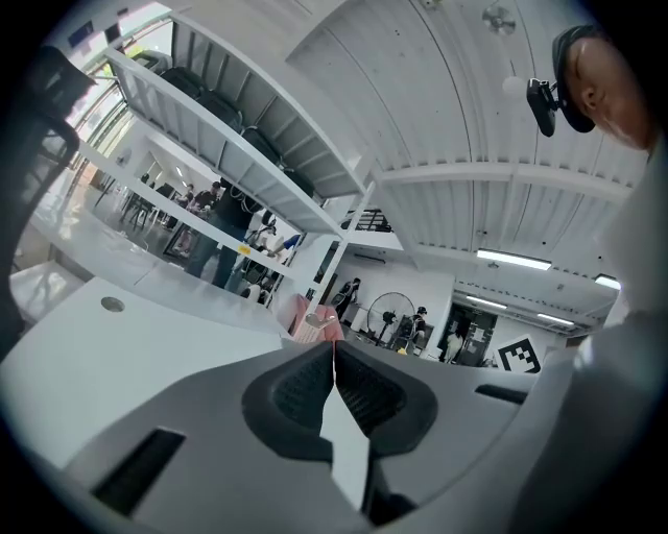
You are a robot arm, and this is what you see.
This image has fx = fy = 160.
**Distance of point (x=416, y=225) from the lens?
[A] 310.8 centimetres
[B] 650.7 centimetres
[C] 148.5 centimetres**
[A]

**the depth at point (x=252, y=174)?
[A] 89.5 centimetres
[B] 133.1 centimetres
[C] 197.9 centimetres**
[A]

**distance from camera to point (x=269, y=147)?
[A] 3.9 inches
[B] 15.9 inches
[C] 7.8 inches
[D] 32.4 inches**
[D]

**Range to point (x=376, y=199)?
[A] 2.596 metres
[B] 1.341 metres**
[A]

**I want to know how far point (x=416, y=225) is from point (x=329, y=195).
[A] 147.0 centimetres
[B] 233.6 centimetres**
[B]

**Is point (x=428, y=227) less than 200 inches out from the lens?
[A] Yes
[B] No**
[A]

